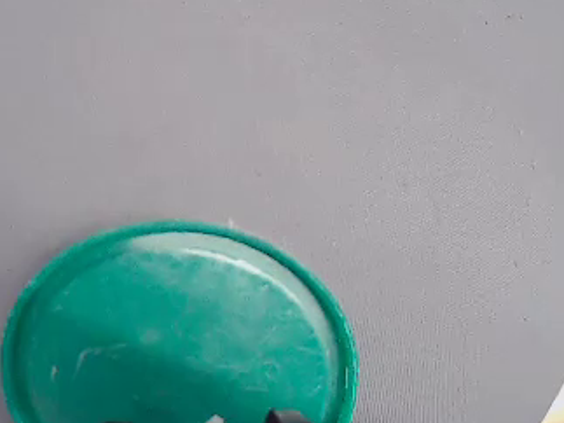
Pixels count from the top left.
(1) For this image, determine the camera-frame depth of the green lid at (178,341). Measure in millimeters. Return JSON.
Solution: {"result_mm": 105}
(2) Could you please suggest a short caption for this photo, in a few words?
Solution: Green round object on grey surface
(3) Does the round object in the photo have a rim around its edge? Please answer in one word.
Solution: Yes
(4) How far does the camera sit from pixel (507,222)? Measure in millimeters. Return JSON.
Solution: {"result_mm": 123}
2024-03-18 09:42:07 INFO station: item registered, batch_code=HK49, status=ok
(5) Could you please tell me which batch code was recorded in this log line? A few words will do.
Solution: Batch code HK49
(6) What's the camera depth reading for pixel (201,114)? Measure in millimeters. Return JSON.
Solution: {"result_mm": 108}
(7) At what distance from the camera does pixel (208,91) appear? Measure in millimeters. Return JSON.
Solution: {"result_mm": 108}
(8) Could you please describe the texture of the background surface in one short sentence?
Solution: It has a fine, slightly grainy texture with faint lines.
